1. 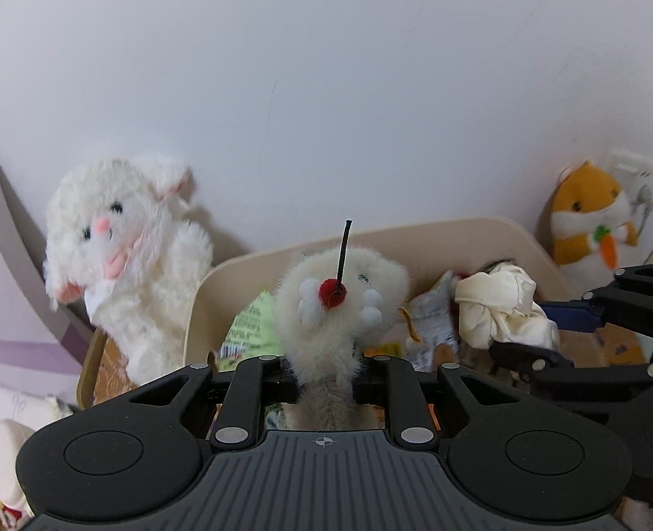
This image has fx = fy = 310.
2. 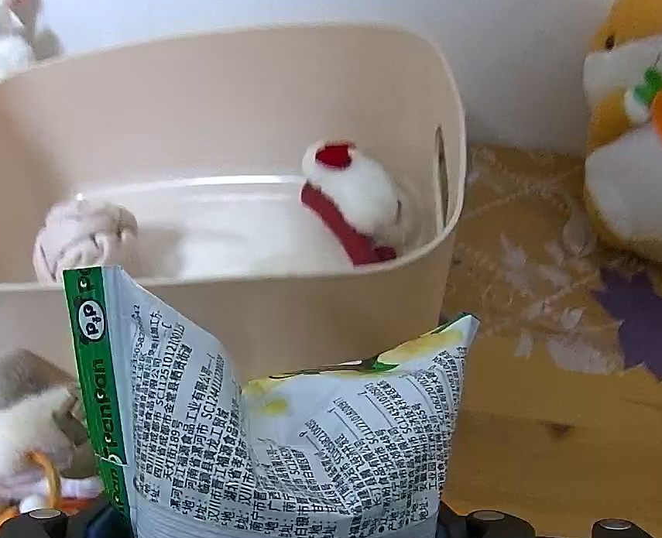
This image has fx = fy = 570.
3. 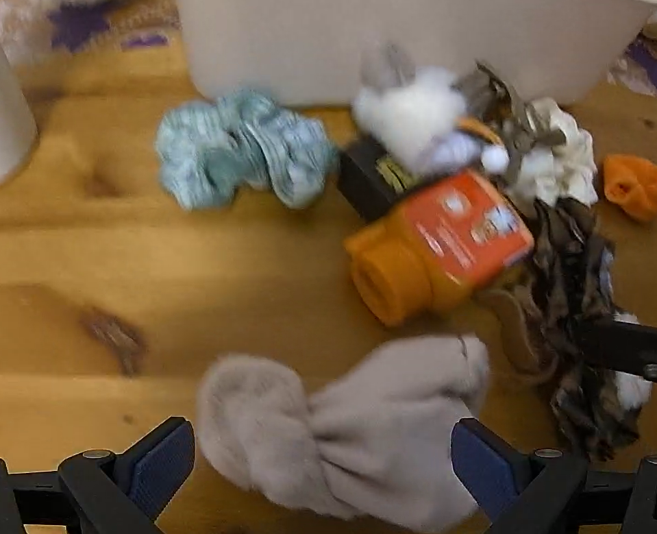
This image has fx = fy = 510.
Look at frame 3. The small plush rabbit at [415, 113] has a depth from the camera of 225 millimetres.
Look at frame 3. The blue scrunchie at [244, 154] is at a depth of 243 millimetres.
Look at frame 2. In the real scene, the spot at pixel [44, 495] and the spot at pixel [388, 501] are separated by 164 millimetres, point to point.
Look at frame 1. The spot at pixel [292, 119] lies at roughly 250 millimetres from the camera.
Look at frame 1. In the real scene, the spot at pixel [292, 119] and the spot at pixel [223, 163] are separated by 74 millimetres, point to point.
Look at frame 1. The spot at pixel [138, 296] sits 231 millimetres from the camera.
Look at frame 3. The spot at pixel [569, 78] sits 281 millimetres from the camera.
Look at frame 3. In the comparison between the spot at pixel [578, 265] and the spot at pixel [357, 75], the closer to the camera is the spot at pixel [578, 265].
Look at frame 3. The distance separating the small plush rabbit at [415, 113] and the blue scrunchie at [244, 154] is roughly 84 millimetres.
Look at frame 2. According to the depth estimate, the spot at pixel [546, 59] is 345 millimetres from the camera.
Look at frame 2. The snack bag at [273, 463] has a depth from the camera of 84 millimetres.
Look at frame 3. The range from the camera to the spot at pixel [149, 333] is 224 millimetres.
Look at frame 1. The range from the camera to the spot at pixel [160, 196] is 258 millimetres.
